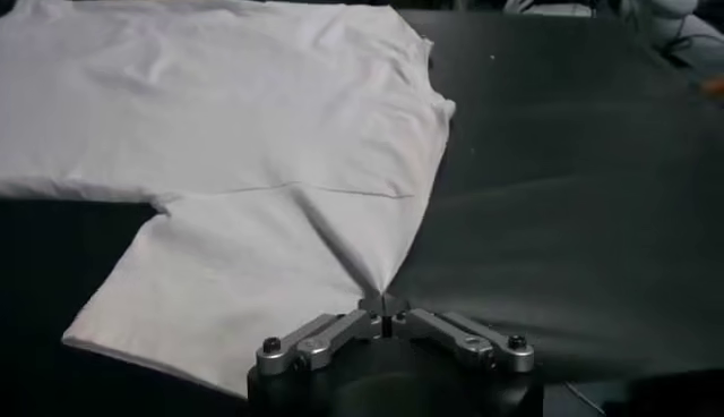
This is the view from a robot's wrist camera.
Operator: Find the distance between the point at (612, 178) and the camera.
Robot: 37.3 centimeters
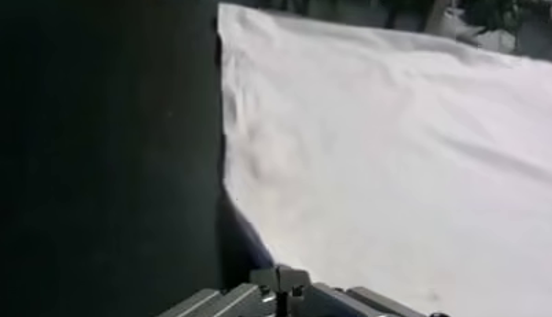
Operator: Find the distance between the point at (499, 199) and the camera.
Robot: 36.7 centimeters
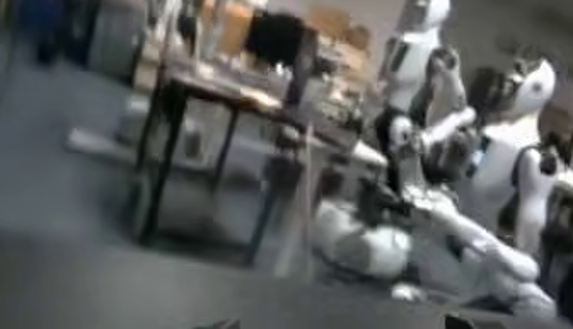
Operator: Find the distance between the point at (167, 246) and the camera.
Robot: 251.7 centimeters
